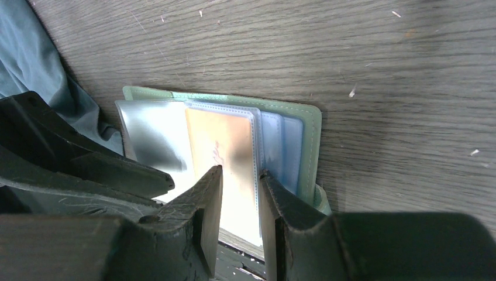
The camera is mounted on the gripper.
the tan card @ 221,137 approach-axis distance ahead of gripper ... 1.8 cm
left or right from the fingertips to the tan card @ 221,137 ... left
